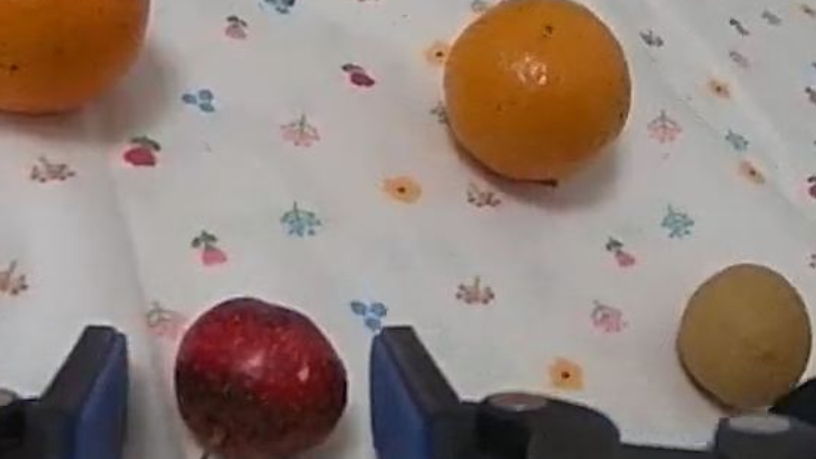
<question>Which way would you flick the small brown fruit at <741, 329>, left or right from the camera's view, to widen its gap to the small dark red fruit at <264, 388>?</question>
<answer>right</answer>
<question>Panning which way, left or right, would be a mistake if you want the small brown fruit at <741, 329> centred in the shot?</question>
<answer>left</answer>
